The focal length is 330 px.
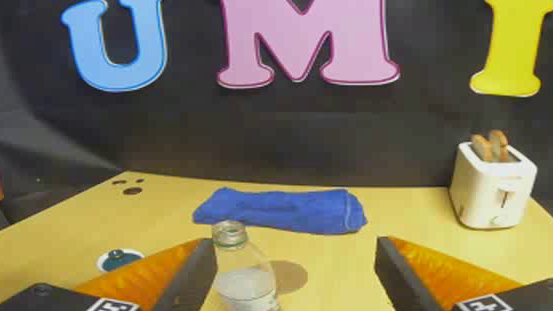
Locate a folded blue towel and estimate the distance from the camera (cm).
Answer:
[280, 210], 64.8 cm

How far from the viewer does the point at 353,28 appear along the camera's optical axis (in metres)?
0.563

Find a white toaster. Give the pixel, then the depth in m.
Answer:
(492, 185), 0.448 m

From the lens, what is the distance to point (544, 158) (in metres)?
0.572

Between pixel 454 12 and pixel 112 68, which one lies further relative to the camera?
pixel 112 68

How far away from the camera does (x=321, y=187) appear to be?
29.91 inches

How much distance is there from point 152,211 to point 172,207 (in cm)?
4.8

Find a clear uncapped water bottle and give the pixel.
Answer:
[247, 281]

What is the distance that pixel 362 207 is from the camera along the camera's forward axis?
658mm

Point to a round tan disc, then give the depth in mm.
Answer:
(289,275), 464 mm

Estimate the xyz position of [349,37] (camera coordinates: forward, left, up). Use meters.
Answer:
(0.572, -0.143, 0.262)

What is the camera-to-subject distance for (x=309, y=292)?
419 mm

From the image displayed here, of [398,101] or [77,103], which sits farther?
[77,103]

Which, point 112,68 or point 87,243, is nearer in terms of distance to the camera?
point 87,243

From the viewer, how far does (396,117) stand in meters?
0.637

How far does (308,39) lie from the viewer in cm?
58.7

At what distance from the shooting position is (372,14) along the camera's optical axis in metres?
0.542

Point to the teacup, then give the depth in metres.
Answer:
(119, 258), 0.488 metres

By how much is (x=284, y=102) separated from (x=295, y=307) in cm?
45.4

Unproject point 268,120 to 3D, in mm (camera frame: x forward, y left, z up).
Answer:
(689, 18, 86)

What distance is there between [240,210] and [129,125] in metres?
0.390

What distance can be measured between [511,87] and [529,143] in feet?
0.551
